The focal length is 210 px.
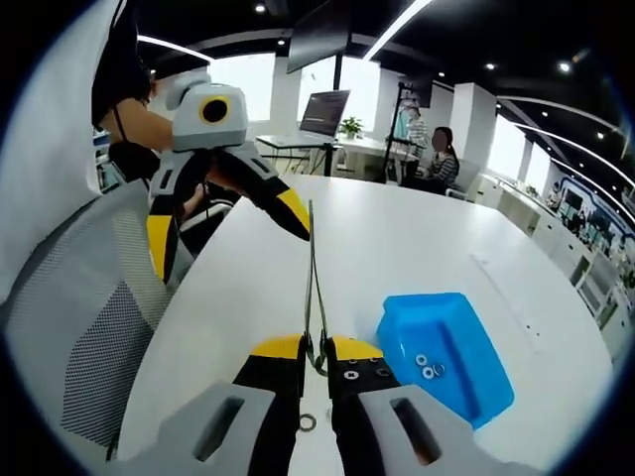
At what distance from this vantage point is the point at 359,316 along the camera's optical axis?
0.817 feet

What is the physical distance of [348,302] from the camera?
0.268m

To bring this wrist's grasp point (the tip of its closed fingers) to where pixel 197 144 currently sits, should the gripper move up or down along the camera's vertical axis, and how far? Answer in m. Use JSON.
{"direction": "up", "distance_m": 0.155}

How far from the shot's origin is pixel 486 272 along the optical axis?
0.348 m

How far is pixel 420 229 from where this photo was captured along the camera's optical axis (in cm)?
47.5

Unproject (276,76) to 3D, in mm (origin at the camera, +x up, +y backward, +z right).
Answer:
(3431, -3286, -874)

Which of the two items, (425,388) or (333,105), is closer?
(425,388)

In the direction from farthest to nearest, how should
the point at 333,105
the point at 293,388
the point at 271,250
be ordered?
the point at 333,105 → the point at 271,250 → the point at 293,388

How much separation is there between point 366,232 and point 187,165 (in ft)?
1.177

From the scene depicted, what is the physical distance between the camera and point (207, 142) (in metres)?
0.164

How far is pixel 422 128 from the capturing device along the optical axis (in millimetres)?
1645

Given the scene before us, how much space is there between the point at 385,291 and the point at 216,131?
29.3cm

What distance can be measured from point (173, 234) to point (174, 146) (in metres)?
0.092

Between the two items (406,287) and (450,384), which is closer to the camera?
(450,384)

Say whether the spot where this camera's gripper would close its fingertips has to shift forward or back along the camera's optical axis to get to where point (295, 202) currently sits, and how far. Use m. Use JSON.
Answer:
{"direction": "forward", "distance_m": 0.057}

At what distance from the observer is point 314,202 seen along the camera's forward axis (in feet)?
1.748

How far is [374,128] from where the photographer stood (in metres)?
3.794

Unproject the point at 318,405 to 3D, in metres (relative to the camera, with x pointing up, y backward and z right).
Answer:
(-0.151, -0.152, 0.000)

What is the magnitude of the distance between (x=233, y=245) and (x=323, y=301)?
0.621 feet

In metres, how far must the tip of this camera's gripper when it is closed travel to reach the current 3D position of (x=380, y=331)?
0.120

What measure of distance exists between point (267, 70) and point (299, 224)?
4793 mm

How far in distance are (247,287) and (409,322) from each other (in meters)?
0.217

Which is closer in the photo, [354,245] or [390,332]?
[390,332]

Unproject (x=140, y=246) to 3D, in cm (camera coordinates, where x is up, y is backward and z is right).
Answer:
(-0.6, -21.2, -24.6)

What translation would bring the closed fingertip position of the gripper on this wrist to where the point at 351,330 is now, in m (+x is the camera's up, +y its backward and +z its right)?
(-0.043, -0.105, 0.035)

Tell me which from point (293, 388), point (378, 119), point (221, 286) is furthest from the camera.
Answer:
point (378, 119)

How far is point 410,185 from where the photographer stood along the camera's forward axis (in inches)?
80.12
